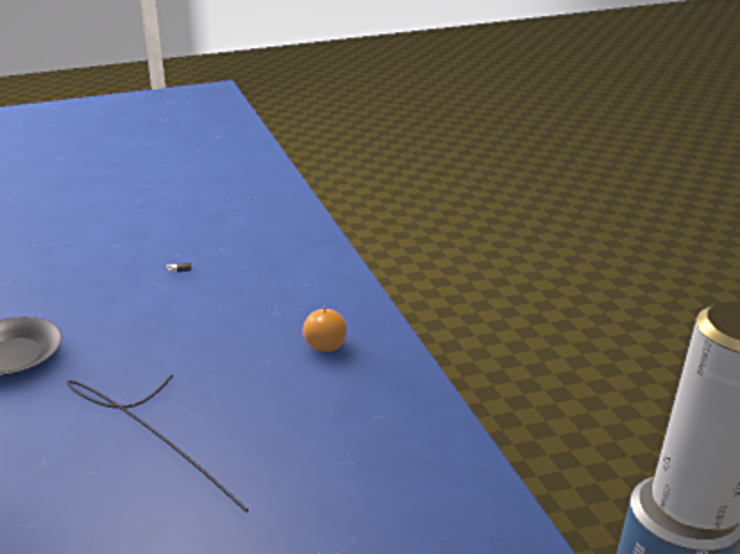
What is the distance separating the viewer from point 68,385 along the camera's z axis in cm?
109.1

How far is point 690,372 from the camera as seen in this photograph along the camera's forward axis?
50.2 cm

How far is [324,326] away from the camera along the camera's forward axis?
1144mm

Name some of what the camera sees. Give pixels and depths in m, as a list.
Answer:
- plate (8,345): 1.170 m
- can (726,411): 0.490 m

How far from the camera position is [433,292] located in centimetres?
279.1

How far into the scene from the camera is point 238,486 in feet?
3.072

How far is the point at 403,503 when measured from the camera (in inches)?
36.30
